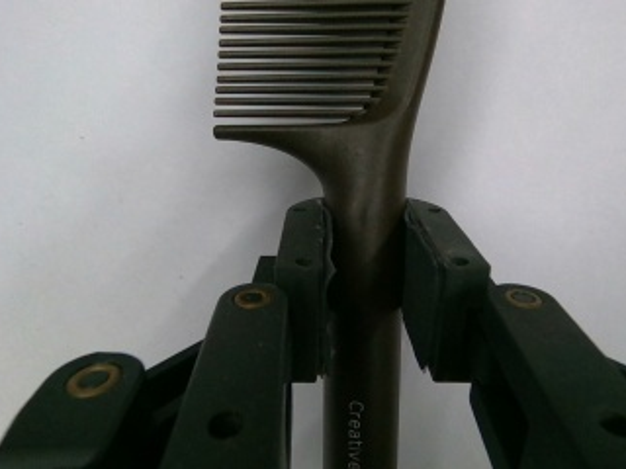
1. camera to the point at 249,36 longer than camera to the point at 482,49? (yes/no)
no
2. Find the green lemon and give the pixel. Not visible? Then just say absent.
absent
